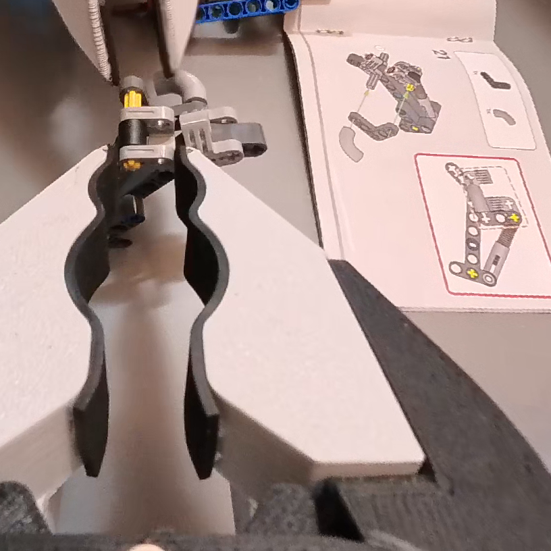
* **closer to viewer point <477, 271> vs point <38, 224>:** point <38, 224>
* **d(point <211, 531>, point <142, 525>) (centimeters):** 1.9
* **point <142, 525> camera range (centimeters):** 15.9
